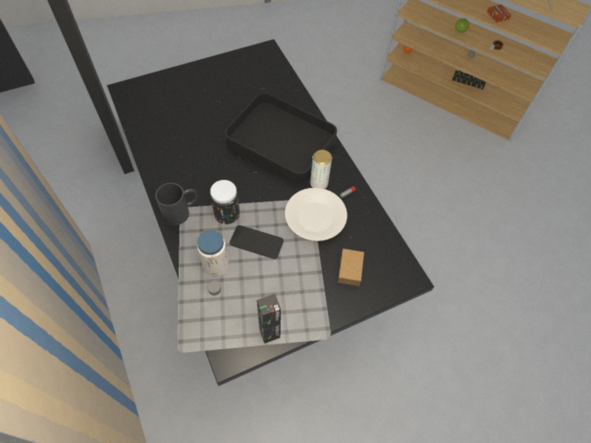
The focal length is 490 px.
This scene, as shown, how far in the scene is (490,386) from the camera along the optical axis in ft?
6.845

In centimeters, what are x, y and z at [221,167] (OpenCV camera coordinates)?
(-22.8, -16.6, 150.5)

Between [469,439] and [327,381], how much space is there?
23.91 inches

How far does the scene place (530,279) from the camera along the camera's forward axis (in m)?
2.352

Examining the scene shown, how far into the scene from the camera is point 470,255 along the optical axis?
240.7cm

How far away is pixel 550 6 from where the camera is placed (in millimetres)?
2199

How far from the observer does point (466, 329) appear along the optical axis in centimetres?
221.2

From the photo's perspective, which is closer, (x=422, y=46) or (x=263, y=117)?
(x=263, y=117)

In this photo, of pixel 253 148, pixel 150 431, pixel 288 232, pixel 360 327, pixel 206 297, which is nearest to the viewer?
pixel 206 297

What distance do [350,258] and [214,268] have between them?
361 mm

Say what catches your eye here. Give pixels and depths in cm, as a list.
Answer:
- phone (256, 241): 136.6 cm
- cylinder (214, 288): 127.6 cm
- box (351, 267): 130.7 cm
- plate (315, 214): 142.4 cm

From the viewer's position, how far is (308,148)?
1550mm

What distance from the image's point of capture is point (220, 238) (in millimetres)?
1216

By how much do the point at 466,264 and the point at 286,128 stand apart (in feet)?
4.180

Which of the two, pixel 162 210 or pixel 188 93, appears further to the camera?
pixel 188 93

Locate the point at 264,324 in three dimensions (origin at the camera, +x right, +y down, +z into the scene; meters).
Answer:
(-0.071, 0.232, 1.105)

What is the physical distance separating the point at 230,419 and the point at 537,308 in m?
1.466

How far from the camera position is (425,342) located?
2.176m
